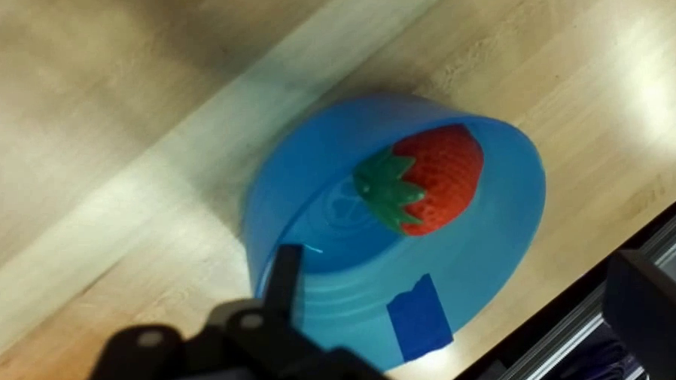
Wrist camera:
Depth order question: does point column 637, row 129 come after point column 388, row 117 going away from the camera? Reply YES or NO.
YES
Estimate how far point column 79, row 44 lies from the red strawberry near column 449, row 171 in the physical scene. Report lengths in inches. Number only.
5
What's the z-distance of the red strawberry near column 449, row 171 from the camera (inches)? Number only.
7
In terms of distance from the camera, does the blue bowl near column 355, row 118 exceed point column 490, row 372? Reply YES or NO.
NO
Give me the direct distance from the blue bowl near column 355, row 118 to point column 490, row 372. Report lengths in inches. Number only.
23
